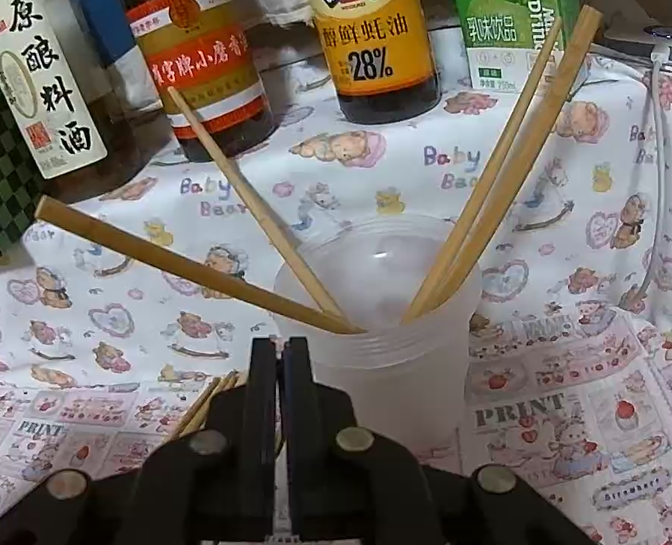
The distance between the camera and the point at (x=570, y=48) comes out to 127 millimetres.
In the comparison between the point at (x=146, y=99) and the point at (x=641, y=350), the closer to the camera is the point at (x=641, y=350).
The distance between the lens and the point at (x=169, y=287) is 272 millimetres.
Between the point at (x=570, y=48) and the point at (x=146, y=99), the distance is 253 millimetres.
The distance from the point at (x=455, y=316) to the point at (x=266, y=204) is 118 millimetres.
